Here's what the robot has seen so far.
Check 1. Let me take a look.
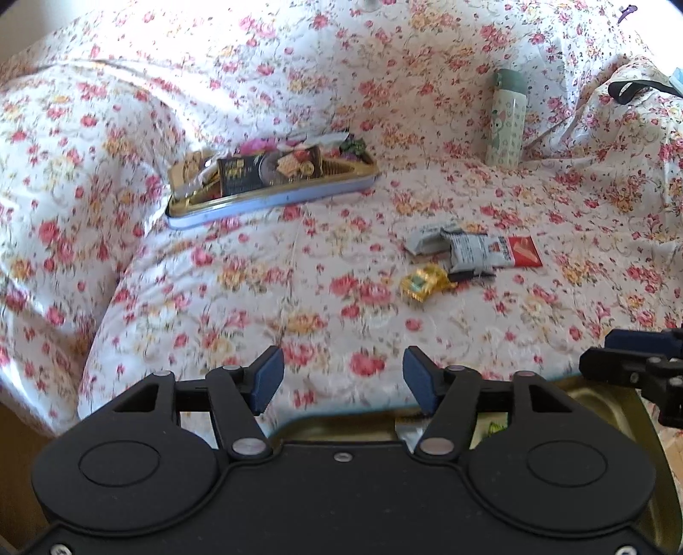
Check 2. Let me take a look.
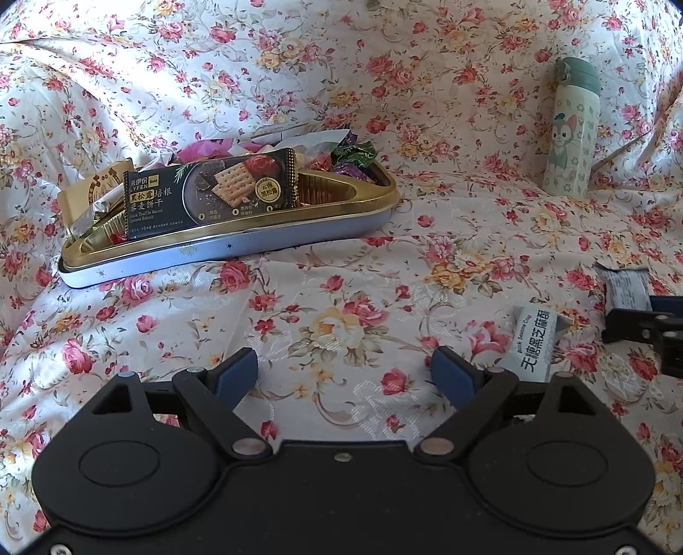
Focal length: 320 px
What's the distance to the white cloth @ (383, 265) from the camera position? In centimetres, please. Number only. 21.2
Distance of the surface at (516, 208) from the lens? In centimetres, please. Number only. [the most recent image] 27.3
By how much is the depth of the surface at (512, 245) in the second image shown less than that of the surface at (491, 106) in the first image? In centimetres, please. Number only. 26.9
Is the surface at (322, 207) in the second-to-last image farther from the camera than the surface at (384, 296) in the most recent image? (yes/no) yes
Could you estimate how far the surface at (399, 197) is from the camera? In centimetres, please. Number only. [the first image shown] 40.8
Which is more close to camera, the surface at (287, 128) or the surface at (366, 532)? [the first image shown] surface at (366, 532)
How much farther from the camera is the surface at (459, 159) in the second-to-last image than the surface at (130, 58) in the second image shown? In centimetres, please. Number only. 29.8
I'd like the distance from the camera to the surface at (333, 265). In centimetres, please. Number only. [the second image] 21.2
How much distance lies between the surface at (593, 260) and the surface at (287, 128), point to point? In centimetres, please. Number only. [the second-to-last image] 53.6
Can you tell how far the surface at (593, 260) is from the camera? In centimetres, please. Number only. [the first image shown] 30.4
